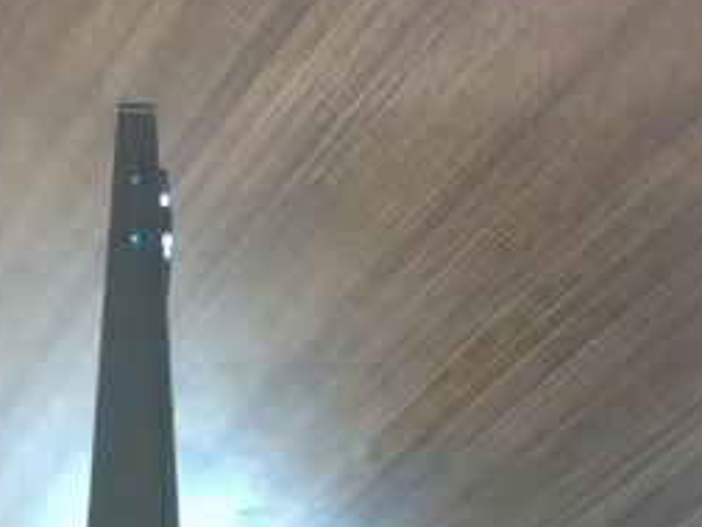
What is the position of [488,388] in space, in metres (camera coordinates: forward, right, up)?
(0.360, 0.049, -0.048)

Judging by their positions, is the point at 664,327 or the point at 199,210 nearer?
the point at 664,327

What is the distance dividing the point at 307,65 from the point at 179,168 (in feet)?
0.241

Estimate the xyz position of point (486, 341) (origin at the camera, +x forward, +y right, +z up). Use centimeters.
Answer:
(36.1, 4.8, -3.0)

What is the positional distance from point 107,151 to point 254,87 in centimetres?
8.2

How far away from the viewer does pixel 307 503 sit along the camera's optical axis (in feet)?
1.264

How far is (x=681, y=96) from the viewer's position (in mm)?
340

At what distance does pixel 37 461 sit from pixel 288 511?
0.462 ft

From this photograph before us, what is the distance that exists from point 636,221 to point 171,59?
20.5 centimetres

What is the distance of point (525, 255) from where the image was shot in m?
0.356

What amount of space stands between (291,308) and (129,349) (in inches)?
11.01

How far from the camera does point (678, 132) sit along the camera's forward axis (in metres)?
0.340

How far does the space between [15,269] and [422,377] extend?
21.6 centimetres

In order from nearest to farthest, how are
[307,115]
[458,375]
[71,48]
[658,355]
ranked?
1. [658,355]
2. [458,375]
3. [307,115]
4. [71,48]

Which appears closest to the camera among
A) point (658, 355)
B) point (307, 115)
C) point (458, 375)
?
point (658, 355)

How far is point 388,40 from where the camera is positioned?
37.6 cm

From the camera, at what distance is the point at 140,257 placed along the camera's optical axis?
130 mm

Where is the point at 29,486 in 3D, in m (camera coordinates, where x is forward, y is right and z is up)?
(0.440, -0.165, -0.115)

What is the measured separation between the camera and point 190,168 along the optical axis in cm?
40.8

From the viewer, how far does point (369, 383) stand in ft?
1.235

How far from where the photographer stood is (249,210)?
397mm

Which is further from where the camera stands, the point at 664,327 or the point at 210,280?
the point at 210,280

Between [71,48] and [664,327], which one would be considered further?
[71,48]
